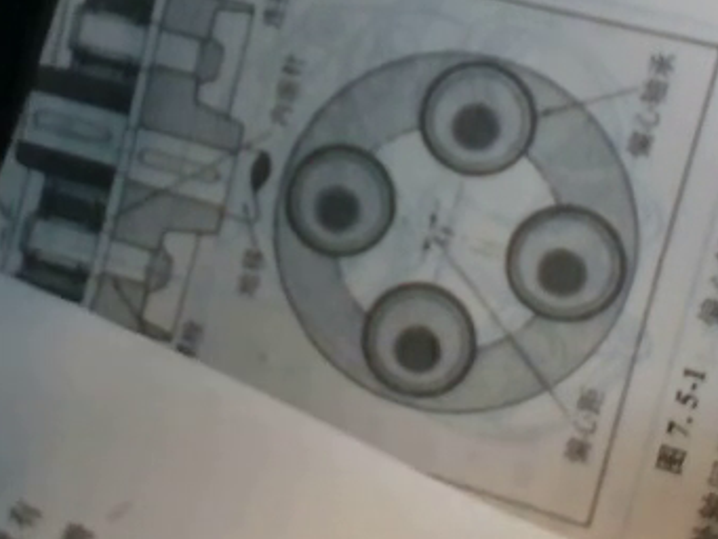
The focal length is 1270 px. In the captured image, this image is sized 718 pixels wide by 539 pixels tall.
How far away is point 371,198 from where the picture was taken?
0.14m

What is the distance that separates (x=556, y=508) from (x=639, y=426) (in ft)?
0.04

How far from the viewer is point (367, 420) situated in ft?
0.44

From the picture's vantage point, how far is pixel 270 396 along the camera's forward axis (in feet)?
0.45

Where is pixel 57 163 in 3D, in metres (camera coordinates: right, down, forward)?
(-0.034, -0.012, 0.144)

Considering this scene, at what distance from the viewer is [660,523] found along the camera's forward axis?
0.13m

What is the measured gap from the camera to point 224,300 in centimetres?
13.9

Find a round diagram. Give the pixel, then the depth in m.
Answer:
[449, 232], 0.134 m

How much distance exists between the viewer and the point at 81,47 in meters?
0.14

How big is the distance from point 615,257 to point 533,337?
12mm

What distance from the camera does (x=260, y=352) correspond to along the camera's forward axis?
138mm

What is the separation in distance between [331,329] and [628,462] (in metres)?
0.03

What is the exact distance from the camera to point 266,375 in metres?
0.14

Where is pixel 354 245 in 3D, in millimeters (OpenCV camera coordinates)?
(0, -3, 136)
